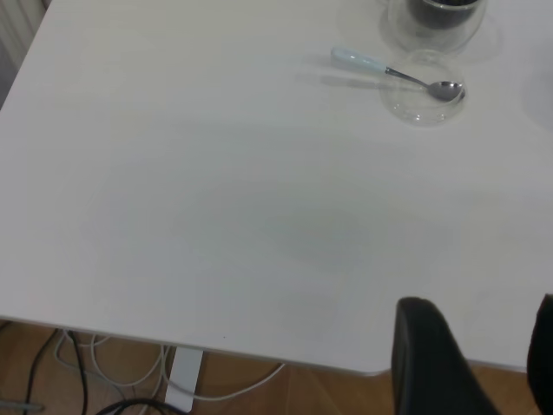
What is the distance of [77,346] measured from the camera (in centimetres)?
138.1

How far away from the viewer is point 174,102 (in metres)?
0.56

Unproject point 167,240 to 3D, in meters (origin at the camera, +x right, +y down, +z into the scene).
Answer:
(-0.101, 0.031, 0.498)

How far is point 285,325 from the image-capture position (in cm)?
46.6

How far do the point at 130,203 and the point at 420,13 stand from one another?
1.173 ft

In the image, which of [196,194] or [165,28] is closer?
[196,194]

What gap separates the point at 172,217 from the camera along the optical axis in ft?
1.67

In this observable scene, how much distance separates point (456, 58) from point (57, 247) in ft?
1.50

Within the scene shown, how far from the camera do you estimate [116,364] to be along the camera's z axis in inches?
53.62

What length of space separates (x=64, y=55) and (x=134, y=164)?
16.1 cm

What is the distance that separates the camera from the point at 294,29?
1.990 feet

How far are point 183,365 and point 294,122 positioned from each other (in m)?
0.95

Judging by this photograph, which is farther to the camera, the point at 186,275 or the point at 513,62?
the point at 513,62

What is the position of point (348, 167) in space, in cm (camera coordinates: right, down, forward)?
(7.2, -4.1, 53.4)

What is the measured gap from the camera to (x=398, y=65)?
58.7 centimetres

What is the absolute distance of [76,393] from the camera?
1.33 m

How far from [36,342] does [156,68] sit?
1.07 meters

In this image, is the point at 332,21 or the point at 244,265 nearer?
the point at 244,265

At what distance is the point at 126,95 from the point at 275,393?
0.96 meters

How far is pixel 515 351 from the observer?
1.504ft

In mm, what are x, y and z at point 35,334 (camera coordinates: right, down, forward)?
(-625, 331, 1397)
